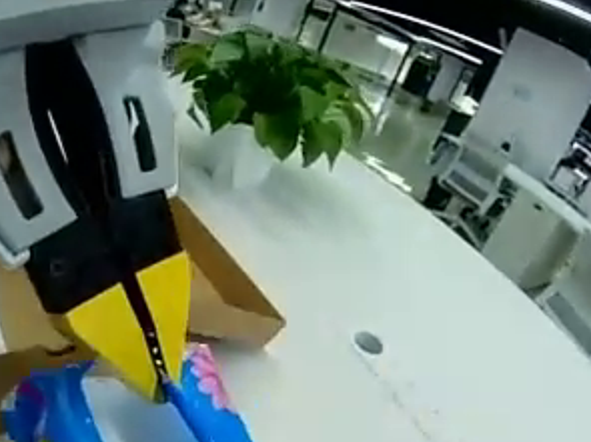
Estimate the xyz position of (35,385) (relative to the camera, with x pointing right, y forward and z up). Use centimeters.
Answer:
(-8.8, 11.5, -4.9)

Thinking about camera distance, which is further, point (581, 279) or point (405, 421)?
point (581, 279)

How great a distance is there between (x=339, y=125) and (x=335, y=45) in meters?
6.02

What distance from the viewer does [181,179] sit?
2.526ft

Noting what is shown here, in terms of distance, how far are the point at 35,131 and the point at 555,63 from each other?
19.847 feet

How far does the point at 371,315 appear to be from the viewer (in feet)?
1.89

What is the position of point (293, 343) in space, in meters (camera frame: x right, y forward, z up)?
(-0.002, 0.468, -0.139)

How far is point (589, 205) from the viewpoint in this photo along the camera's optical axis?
4384 mm

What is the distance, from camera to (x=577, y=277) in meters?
1.71

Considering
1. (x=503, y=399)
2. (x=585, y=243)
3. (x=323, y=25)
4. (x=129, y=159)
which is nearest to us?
(x=129, y=159)

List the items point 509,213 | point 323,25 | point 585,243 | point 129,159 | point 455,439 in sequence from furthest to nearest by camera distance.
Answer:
point 323,25 > point 509,213 > point 585,243 > point 455,439 > point 129,159

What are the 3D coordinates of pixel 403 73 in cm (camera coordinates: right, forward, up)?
(157.8, 597.4, 230.4)

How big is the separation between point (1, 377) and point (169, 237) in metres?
0.21

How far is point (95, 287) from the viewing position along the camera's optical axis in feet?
0.37

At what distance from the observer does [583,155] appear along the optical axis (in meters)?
5.00

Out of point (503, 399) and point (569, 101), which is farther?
point (569, 101)

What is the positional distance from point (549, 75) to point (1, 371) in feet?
19.75

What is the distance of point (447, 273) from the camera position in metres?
0.81

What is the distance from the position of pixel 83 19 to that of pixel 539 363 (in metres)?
0.80

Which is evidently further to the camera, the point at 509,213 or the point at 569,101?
the point at 569,101

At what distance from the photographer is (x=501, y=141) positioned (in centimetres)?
505.2

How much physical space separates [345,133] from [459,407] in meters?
0.49

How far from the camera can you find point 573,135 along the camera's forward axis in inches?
180.94
